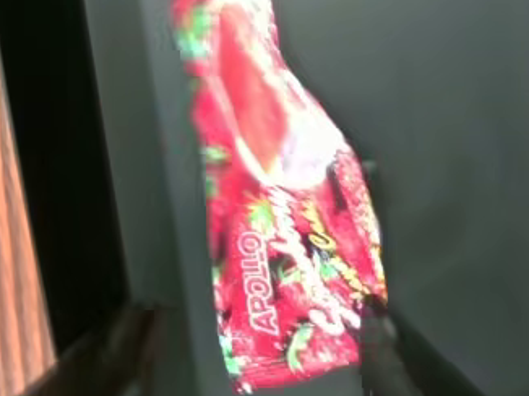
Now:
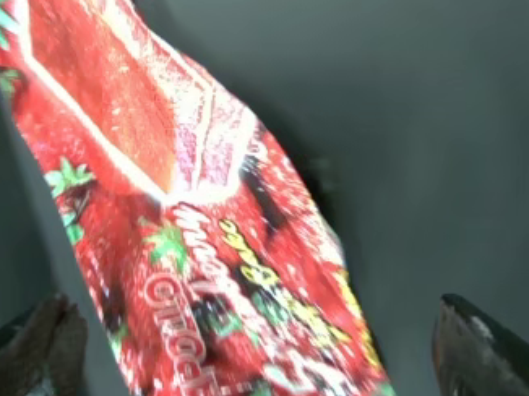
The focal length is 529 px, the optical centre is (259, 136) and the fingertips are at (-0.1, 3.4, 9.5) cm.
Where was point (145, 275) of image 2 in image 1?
[241, 230]
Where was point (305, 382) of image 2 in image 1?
[338, 325]
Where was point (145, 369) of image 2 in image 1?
[229, 298]
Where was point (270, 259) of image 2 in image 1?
[332, 231]
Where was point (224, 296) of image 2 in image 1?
[292, 255]
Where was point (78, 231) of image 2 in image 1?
[213, 189]
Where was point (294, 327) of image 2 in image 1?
[338, 283]
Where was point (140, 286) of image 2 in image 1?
[236, 237]
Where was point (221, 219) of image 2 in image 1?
[304, 199]
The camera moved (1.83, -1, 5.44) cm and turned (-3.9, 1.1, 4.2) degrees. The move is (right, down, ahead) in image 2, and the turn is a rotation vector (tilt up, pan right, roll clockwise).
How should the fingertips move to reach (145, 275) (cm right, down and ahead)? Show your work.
Match in image 1: (241, 230)
Lens distortion: small
With the camera's turn undone = (241, 230) rotated by (3.9, -1.1, -4.2) degrees = (237, 195)
Shift in x = 237 - 145 = 92 px
Pixels from centre = 237 - 259 = -22 px
Depth = (focal length * move right - pixels from centre * move ahead) / shift = (529 * 1.83 - (-22) * 5.44) / 92 = (968.07 - (-119.68)) / 92 = 1087.75 / 92 = 11.8 cm
Right of the camera = (x - centre x) * depth / focal length = (145 - 259) * 11.8 / 529 = -2.5 cm
Down from the camera = (y - centre y) * depth / focal length = (275 - 136) * 11.8 / 529 = 3.1 cm
From the fingertips = (right, down, depth) - fingertips = (-2.5, 3.1, 11.8) - (-0.1, 3.4, 9.5) = (-2.4, -0.3, 2.3) cm
Is that point where the fingertips would close? no
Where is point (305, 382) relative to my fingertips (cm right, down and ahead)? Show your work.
Match in image 1: (338, 325)
Lens distortion: small
With the camera's turn undone = (338, 325) rotated by (3.9, -1.1, -4.2) degrees = (338, 279)
Shift in y = 279 - 382 = -103 px
Pixels from centre = 279 - 136 = 143 px
Depth = (focal length * move down - pixels from centre * move ahead) / shift = (529 * (-1) - 143 * 5.44) / (-103) = (-529 - 777.92) / (-103) = -1306.92 / (-103) = 12.7 cm
Right of the camera = (x - centre x) * depth / focal length = (305 - 259) * 12.7 / 529 = 1.1 cm
Down from the camera = (y - centre y) * depth / focal length = (382 - 136) * 12.7 / 529 = 5.9 cm
From the fingertips = (right, down, depth) - fingertips = (1.1, 5.9, 12.7) - (-0.1, 3.4, 9.5) = (1.2, 2.5, 3.2) cm
Is that point where the fingertips would close? no
